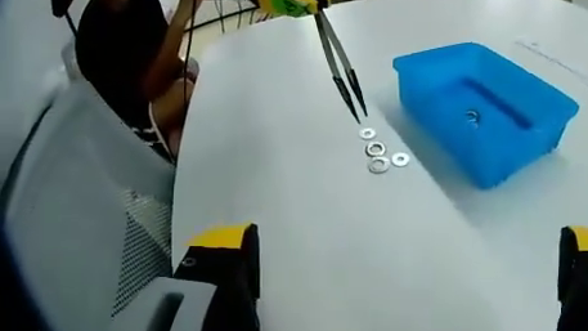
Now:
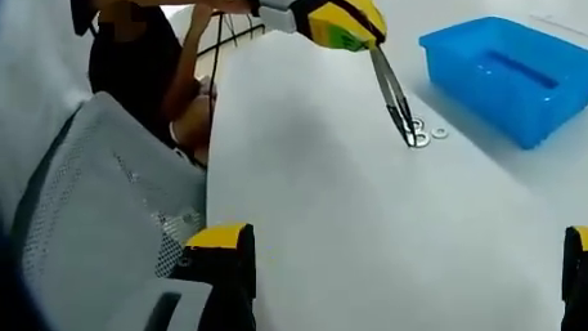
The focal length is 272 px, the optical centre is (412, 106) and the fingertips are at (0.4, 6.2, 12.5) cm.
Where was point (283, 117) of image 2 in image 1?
[254, 118]
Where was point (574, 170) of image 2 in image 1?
[530, 216]
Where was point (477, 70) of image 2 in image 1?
[448, 98]
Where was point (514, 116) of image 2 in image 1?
[476, 153]
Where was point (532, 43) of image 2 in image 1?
[509, 76]
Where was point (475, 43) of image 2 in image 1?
[451, 69]
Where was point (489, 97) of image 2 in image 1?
[455, 129]
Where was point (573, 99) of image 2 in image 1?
[540, 142]
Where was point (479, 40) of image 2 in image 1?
[455, 67]
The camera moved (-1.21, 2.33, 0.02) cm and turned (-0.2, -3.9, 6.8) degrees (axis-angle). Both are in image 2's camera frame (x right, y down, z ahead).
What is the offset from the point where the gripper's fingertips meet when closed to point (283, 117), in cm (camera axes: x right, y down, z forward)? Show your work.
In image 1: (254, 118)
Lens distortion: too large to triangulate
Depth ≈ 29.6 cm
Right of the camera ≈ -15.2 cm
Down from the camera ≈ 1.3 cm
Offset = (right, down, depth) − fingertips = (-15.2, 1.3, 29.6) − (0.4, 6.2, 12.5) = (-15.6, -4.9, 17.1) cm
If I closed now, would that point be between the fingertips? no
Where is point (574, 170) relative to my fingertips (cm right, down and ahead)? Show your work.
In image 1: (530, 216)
Lens distortion: too large to triangulate
Depth ≈ 18.3 cm
Right of the camera ≈ 12.8 cm
Down from the camera ≈ 5.0 cm
Offset = (right, down, depth) − fingertips = (12.8, 5.0, 18.3) − (0.4, 6.2, 12.5) = (12.4, -1.2, 5.8) cm
If I closed now, would that point be between the fingertips? no
